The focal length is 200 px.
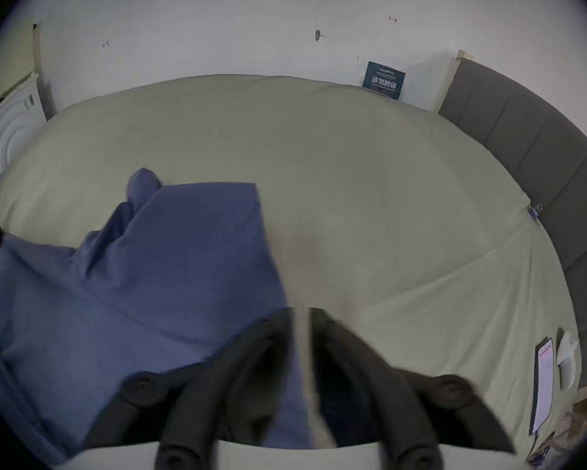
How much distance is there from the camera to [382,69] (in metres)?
0.576

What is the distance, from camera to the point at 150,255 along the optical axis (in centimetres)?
14.4

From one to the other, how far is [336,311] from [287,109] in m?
0.369

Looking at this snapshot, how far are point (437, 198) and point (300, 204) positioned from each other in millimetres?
199

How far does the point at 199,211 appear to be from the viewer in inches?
6.77

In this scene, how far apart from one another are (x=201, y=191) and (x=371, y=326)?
7.74 inches

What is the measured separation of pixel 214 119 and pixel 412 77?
0.842 m

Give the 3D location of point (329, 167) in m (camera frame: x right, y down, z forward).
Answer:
(0.046, -0.087, 0.246)

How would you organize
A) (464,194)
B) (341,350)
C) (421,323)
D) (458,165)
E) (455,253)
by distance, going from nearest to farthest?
(341,350)
(421,323)
(455,253)
(464,194)
(458,165)

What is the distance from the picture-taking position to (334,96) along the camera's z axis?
1.453ft

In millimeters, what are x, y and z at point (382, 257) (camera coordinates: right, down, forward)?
(83, 22, 177)

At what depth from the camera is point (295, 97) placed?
40.5 cm

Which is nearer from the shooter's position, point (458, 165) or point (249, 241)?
point (249, 241)

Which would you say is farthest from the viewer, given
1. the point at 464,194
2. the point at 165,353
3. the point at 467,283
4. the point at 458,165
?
the point at 458,165

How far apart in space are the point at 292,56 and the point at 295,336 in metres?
0.853

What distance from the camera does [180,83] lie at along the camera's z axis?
0.489m

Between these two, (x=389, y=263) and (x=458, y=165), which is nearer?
(x=389, y=263)

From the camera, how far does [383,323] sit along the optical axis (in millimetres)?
142

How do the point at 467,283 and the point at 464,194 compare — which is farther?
the point at 464,194

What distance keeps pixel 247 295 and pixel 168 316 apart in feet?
0.208

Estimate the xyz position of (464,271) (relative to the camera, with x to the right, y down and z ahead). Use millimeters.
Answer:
(191, 45, 172)

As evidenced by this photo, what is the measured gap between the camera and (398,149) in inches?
11.91

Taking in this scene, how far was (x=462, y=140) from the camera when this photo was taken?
1.337 ft
